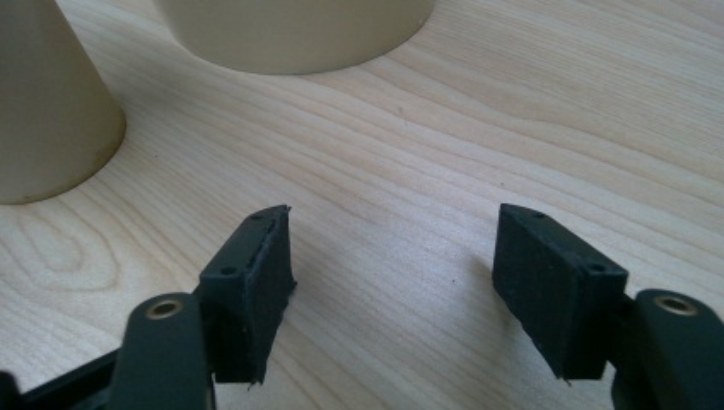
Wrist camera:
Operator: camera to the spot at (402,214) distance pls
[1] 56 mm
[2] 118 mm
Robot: 2
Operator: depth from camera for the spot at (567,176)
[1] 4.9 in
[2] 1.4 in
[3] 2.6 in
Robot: 1
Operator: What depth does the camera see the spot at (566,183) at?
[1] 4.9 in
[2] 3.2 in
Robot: 1
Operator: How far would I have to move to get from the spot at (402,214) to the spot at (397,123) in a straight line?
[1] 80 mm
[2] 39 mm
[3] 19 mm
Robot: 2
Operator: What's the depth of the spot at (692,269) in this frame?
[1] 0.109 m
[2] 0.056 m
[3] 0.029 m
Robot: 1
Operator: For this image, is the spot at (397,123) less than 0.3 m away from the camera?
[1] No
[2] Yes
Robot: 2
